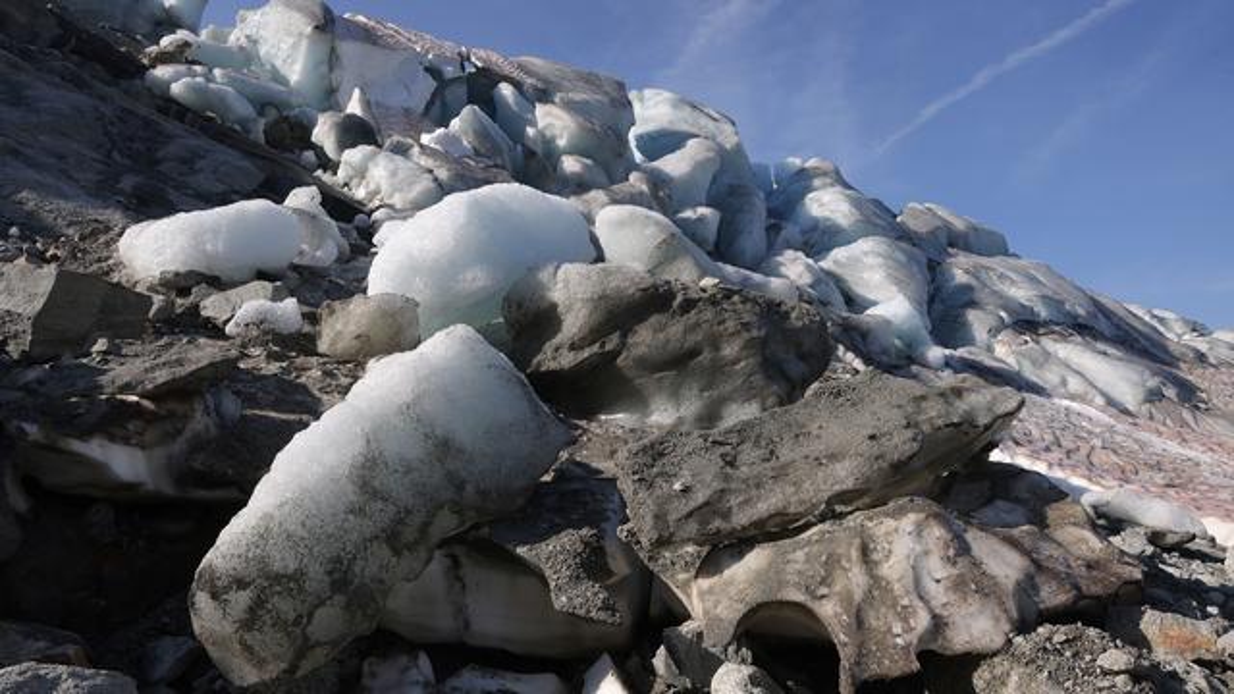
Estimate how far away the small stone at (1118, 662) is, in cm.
175.8
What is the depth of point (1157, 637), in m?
2.062
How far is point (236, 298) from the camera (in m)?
3.717
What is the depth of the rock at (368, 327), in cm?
331.1
